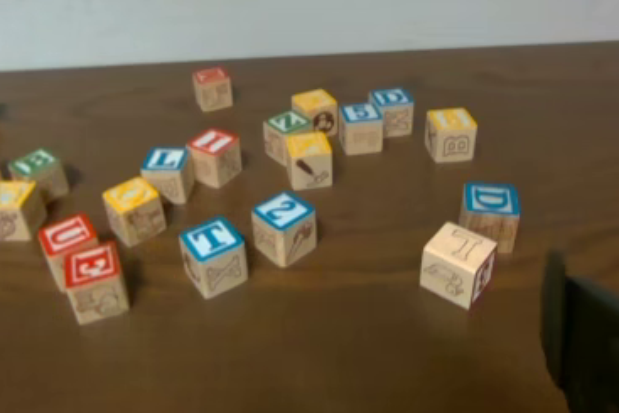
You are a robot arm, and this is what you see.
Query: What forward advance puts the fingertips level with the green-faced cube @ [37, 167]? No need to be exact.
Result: 29 cm
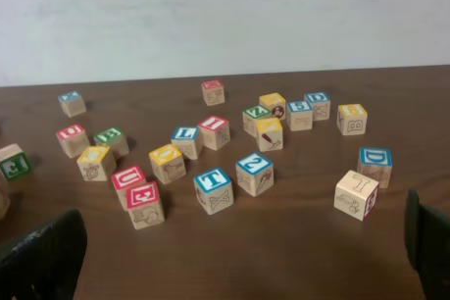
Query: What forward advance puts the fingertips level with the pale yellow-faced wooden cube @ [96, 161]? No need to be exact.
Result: 24 cm
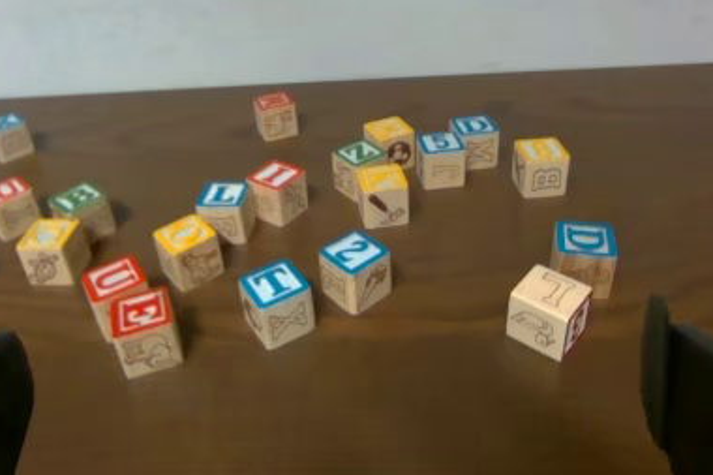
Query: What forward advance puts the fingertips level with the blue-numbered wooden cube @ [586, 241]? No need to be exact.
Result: 22 cm
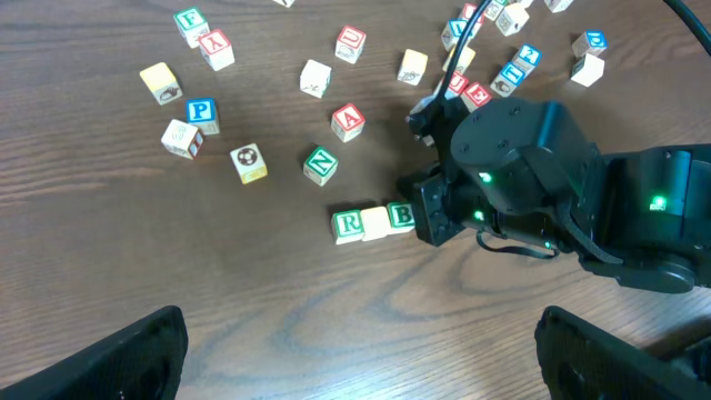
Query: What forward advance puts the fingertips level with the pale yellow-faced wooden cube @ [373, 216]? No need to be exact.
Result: 28 cm
